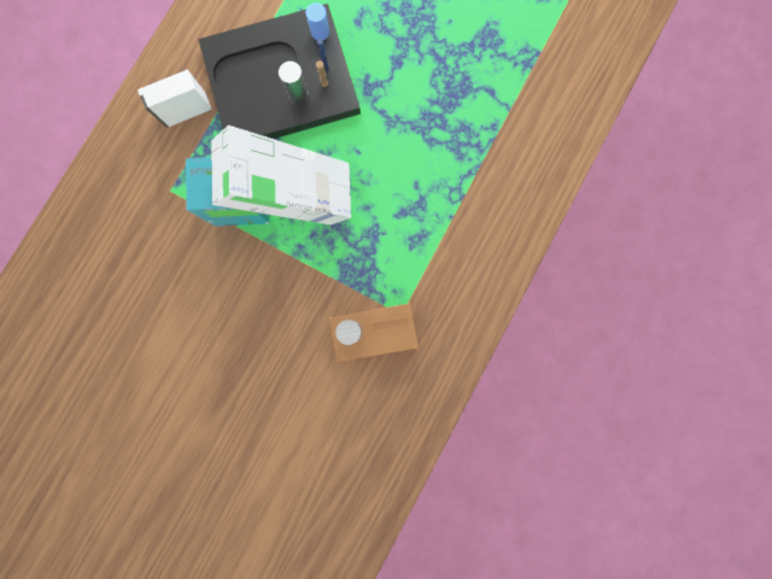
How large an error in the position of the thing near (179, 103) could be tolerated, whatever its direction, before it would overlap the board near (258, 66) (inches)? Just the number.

0.4

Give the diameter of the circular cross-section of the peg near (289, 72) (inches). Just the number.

1.0

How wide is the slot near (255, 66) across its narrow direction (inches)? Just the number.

2.0

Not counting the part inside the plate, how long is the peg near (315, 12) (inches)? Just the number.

1.3

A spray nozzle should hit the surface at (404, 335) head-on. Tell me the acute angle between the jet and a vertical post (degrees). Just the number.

0

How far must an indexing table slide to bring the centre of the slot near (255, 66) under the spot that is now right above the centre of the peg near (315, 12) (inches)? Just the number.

3.7

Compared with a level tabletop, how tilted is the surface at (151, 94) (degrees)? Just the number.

0

